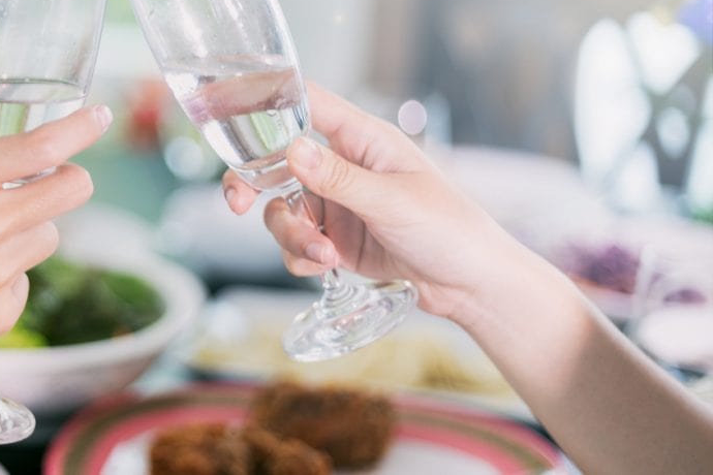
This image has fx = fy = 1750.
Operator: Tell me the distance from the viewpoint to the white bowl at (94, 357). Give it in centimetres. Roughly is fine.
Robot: around 96 centimetres
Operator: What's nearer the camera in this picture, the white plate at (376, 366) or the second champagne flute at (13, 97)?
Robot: the second champagne flute
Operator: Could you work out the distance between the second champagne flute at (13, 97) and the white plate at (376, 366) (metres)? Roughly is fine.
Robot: around 0.36 metres
